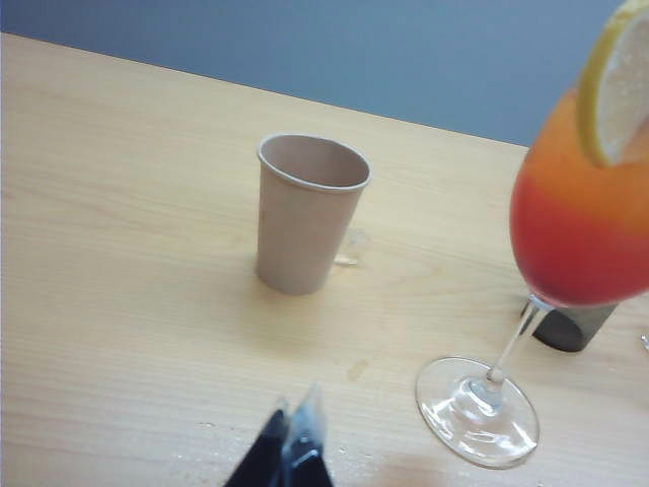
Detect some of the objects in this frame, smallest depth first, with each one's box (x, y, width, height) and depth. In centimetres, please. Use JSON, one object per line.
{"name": "lemon slice", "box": [577, 0, 72, 166], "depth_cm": 14.9}
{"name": "cocktail glass", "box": [416, 90, 233, 379], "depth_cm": 16.9}
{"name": "beige paper cup", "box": [256, 134, 115, 160], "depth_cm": 26.1}
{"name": "black cup", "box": [533, 303, 84, 49], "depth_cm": 32.6}

